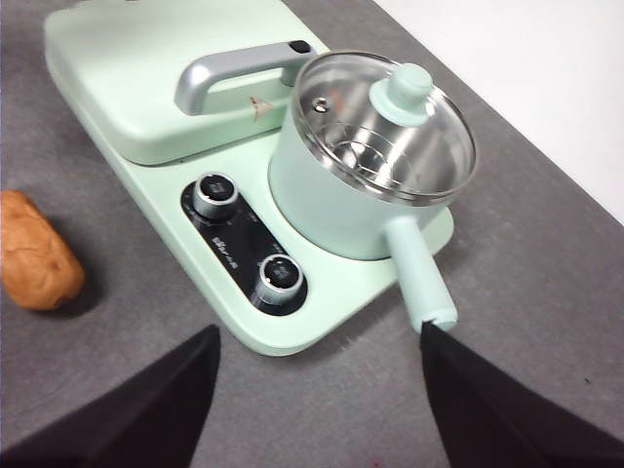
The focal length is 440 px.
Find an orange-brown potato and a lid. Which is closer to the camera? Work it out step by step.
Orange-brown potato: pixel (42, 272), depth ≈ 29.9 cm
Lid: pixel (358, 112), depth ≈ 38.8 cm
Comparison: 29.9 < 38.8
Closer to the camera: orange-brown potato
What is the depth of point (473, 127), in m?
0.669
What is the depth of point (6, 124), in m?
0.401
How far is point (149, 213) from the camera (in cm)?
35.0
